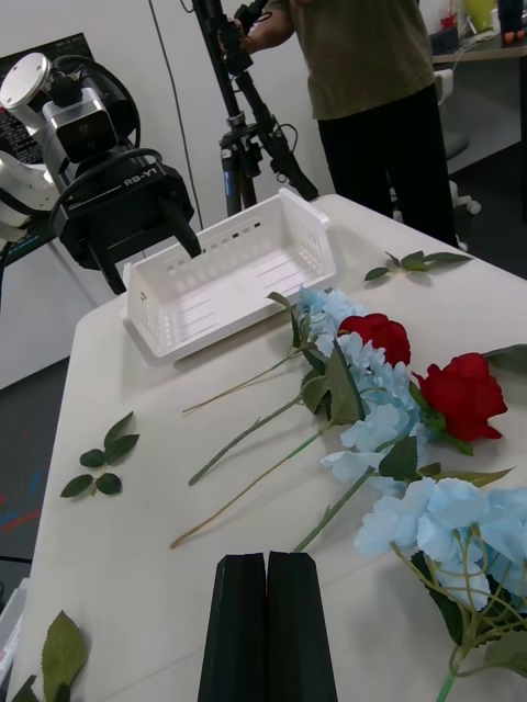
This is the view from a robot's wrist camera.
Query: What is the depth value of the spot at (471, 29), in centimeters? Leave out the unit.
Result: 206.1
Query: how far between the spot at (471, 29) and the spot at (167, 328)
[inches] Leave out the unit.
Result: 90.4
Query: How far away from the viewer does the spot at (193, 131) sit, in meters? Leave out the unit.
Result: 2.147
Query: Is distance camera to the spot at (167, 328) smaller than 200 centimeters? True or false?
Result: true
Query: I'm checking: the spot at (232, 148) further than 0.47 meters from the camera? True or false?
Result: true
